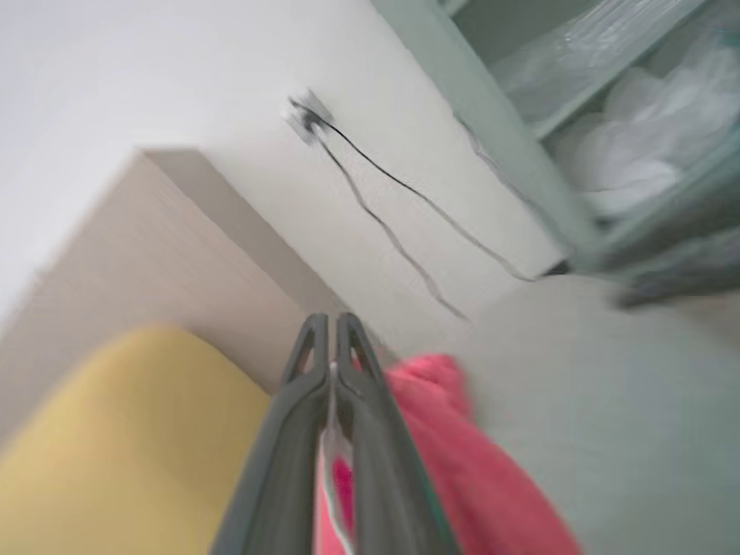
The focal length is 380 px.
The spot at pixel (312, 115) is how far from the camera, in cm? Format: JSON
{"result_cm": 71}
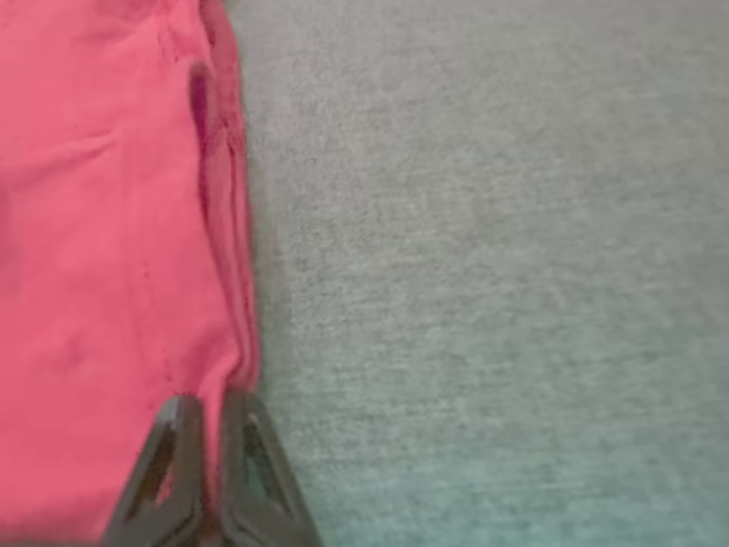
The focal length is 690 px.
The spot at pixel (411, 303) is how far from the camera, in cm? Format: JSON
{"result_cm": 12}
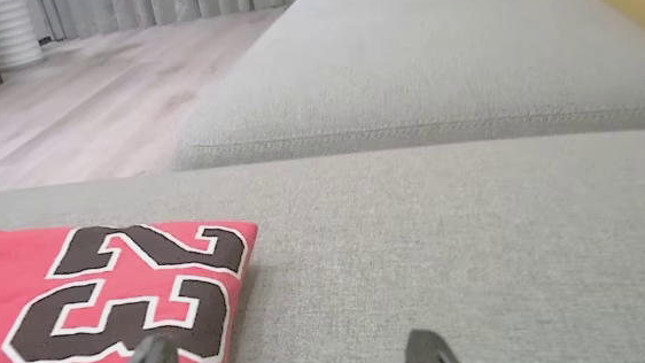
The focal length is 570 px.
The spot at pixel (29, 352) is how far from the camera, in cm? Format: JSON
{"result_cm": 17}
